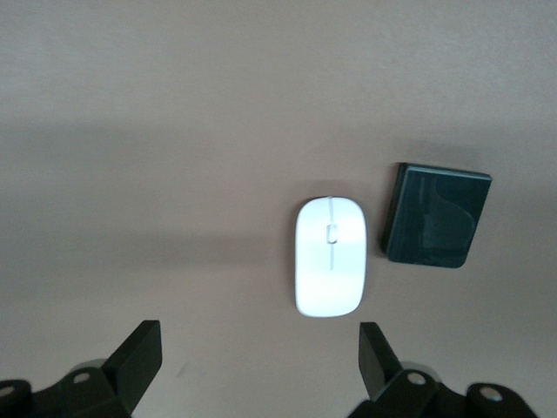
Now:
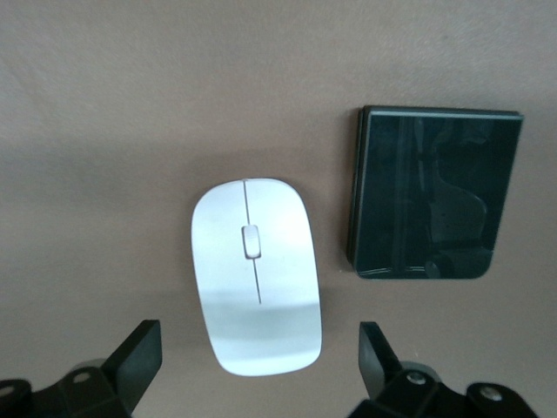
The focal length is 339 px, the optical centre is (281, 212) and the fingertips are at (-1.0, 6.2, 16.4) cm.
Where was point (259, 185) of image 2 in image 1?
[339, 201]
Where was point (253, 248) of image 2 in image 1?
[332, 237]
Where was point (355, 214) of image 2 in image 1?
[390, 224]
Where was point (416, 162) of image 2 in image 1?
[430, 199]
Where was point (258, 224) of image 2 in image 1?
[337, 224]
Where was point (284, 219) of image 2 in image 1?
[351, 222]
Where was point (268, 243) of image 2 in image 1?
[340, 235]
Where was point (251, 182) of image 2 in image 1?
[334, 199]
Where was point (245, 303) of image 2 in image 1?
[323, 268]
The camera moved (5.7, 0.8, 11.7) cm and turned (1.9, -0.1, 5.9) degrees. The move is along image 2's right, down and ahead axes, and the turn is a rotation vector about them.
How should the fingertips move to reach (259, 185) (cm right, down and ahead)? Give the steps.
Same point in image 1: (339, 201)
Lens distortion: small
Without the rotation = (339, 201) rotated by (-1.9, 0.1, -5.9) degrees = (339, 206)
Parallax in x = 339 - 259 = 80 px
Pixels from centre = 339 - 281 = 58 px
Depth = (focal length * move right - pixels from centre * move ahead) / parallax = (339 * 5.7 - 58 * 11.7) / 80 = (1932.3 - 678.6) / 80 = 1253.7 / 80 = 15.7 cm
Right of the camera = (x - centre x) * depth / focal length = (259 - 281) * 15.7 / 339 = -1.0 cm
Down from the camera = (y - centre y) * depth / focal length = (185 - 212) * 15.7 / 339 = -1.3 cm
From the fingertips = (right, down, depth) - fingertips = (-1.0, -1.3, 15.7) - (-1.0, 6.2, 16.4) = (0.0, -7.5, -0.7) cm
If I closed now, would that point be between the fingertips? no
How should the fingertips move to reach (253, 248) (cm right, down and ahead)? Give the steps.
Same point in image 1: (332, 237)
Lens distortion: small
Without the rotation = (332, 237) rotated by (-1.9, 0.1, -5.9) degrees = (336, 243)
Parallax in x = 336 - 253 = 83 px
Pixels from centre = 336 - 281 = 55 px
Depth = (focal length * move right - pixels from centre * move ahead) / parallax = (339 * 5.7 - 55 * 11.7) / 83 = (1932.3 - 643.5) / 83 = 1288.8 / 83 = 15.5 cm
Right of the camera = (x - centre x) * depth / focal length = (253 - 281) * 15.5 / 339 = -1.3 cm
Down from the camera = (y - centre y) * depth / focal length = (248 - 212) * 15.5 / 339 = 1.6 cm
From the fingertips = (right, down, depth) - fingertips = (-1.3, 1.6, 15.5) - (-1.0, 6.2, 16.4) = (-0.3, -4.6, -0.9) cm
If I closed now, would that point be between the fingertips? no
